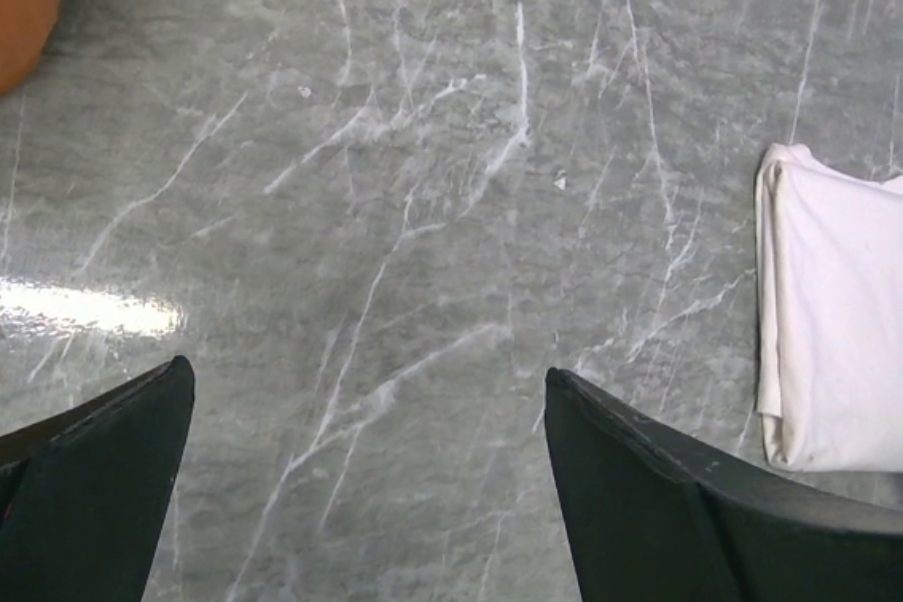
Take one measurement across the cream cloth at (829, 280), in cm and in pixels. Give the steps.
True size ≈ 23.4 cm
Opposite edges: (829, 168), (829, 469)
Size in pixels = 469 − 168 = 301 px
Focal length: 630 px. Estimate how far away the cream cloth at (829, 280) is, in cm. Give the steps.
Depth = focal length × true size / size in pixels = 630 × 23.4 / 301 = 49.0 cm
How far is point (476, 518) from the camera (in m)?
0.362
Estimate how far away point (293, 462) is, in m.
0.330
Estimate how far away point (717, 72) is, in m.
0.484
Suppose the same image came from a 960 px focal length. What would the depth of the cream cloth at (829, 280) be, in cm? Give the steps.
Depth = focal length × true size / size in pixels = 960 × 23.4 / 301 = 74.6 cm
